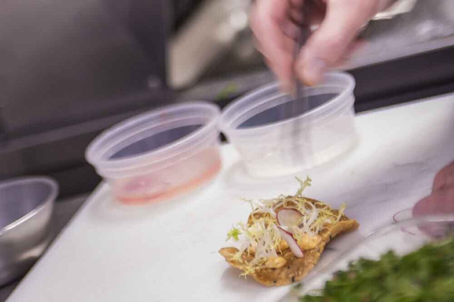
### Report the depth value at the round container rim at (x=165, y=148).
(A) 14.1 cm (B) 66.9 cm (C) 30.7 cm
(B)

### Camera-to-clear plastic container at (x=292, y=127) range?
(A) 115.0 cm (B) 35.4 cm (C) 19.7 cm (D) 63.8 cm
(D)

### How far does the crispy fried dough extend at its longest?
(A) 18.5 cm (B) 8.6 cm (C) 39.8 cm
(B)

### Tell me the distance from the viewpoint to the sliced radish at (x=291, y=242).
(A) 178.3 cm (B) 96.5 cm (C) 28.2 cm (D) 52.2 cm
(D)

